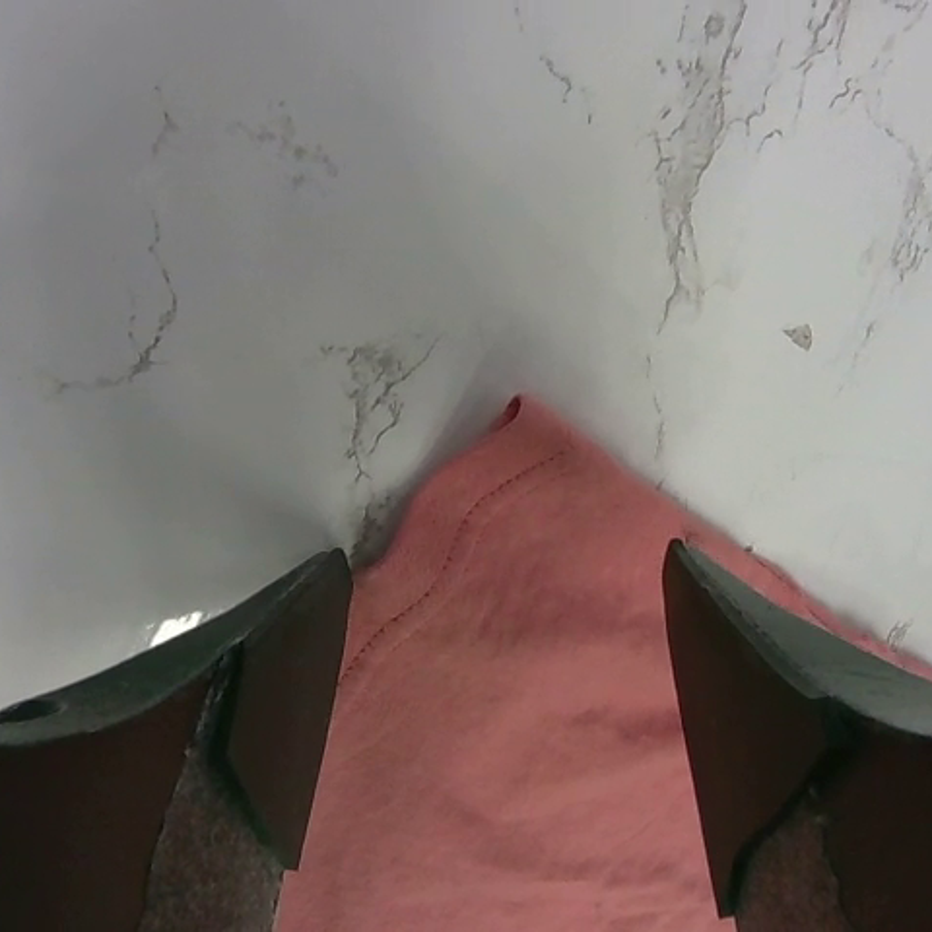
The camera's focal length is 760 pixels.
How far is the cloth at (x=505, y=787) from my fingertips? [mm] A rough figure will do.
80
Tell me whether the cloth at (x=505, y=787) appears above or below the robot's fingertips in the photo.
below
